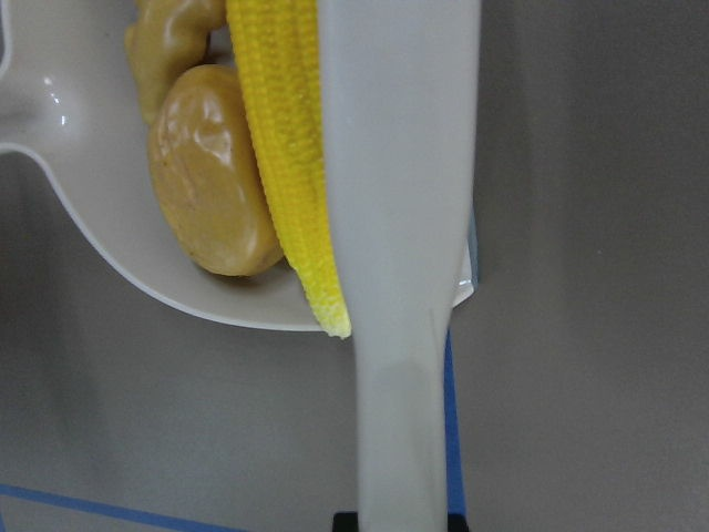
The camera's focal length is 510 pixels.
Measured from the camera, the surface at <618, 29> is 20 cm away.
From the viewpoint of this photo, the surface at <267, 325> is 21 cm away.
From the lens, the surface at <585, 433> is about 24 cm away.
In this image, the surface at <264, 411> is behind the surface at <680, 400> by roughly 8 cm.
